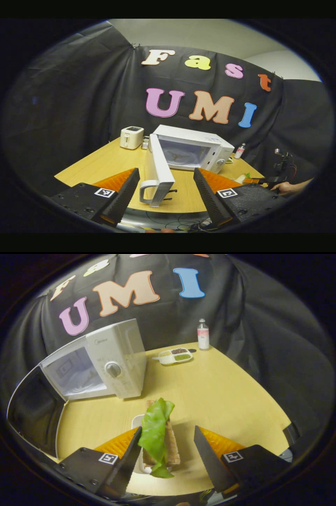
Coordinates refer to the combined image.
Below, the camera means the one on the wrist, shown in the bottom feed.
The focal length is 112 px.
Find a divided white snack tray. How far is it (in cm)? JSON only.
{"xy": [175, 355], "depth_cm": 52.6}
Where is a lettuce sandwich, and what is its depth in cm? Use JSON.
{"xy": [158, 435], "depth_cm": 11.3}
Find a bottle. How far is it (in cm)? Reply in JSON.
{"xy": [203, 334], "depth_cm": 49.1}
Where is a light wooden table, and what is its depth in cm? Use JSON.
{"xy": [224, 394], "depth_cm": 30.3}
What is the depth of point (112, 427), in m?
0.264
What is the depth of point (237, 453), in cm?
6.1
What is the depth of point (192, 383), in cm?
36.5
